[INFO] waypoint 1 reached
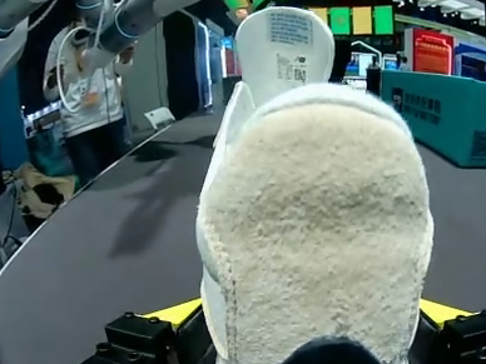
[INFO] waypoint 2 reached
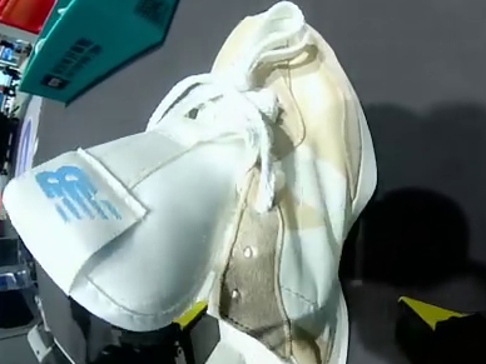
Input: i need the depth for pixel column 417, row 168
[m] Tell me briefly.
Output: Estimated at 0.14m.
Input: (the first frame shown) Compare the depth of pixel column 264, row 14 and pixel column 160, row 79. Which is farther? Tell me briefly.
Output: Pixel column 160, row 79 sits farther back.
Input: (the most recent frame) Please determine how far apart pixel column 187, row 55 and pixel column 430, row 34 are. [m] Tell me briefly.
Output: Close to 0.24m.
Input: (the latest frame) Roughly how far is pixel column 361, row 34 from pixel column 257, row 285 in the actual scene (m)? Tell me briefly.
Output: Looks like 0.19m.
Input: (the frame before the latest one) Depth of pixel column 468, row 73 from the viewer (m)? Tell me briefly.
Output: Roughly 4.36m from the viewpoint.
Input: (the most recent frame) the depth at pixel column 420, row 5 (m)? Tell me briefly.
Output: The camera is 0.15m from pixel column 420, row 5.
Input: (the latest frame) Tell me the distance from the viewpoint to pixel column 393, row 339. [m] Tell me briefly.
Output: About 0.14m.
